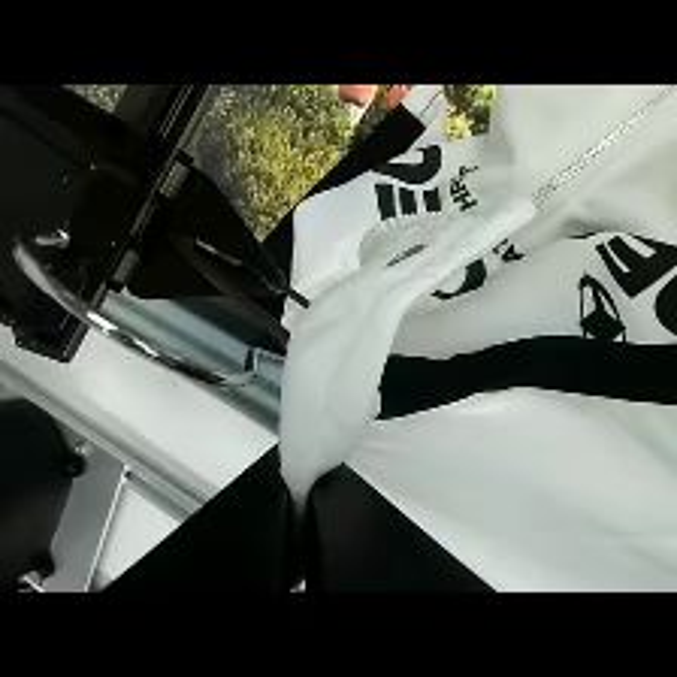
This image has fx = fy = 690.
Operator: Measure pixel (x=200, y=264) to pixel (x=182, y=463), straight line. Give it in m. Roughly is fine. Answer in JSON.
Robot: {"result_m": 0.26}
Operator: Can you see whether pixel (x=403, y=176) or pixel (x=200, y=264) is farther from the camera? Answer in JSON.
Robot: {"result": "pixel (x=403, y=176)"}
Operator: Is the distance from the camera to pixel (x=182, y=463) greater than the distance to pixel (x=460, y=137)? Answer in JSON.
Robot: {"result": true}
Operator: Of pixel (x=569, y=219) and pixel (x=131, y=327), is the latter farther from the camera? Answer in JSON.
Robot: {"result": true}
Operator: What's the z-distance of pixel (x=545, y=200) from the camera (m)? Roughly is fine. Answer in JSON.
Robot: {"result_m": 0.33}
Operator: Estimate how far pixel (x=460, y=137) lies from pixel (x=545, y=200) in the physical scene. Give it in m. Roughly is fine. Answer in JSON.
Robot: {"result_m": 0.06}
